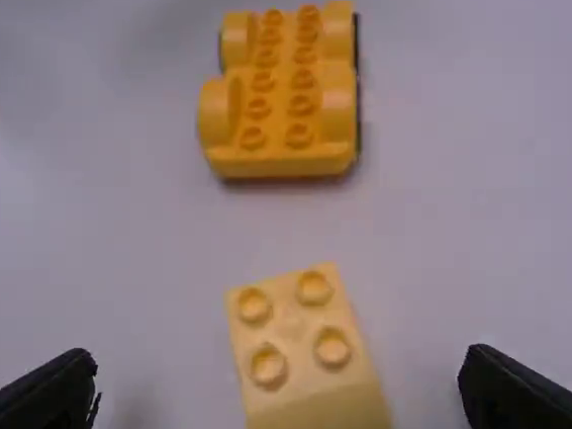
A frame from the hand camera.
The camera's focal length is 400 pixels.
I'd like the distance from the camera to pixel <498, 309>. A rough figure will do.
12 cm, roughly.

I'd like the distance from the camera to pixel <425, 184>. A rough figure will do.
15 cm, roughly.

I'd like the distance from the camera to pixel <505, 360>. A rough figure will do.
8 cm, roughly.

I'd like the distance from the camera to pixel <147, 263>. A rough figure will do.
14 cm, roughly.

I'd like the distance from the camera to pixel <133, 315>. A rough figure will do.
13 cm, roughly.

